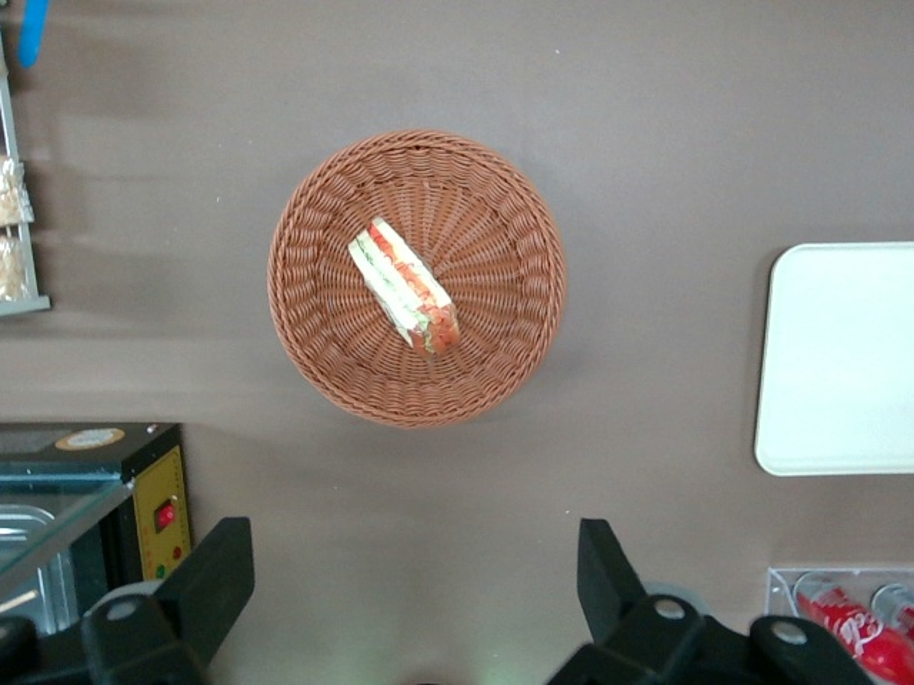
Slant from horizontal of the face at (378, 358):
1 deg
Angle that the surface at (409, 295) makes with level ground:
49 deg
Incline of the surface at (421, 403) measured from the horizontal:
56 deg
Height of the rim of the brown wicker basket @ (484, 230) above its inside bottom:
4.3 cm
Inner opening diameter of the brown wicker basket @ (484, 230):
27.3 cm
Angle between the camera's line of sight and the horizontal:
79 deg
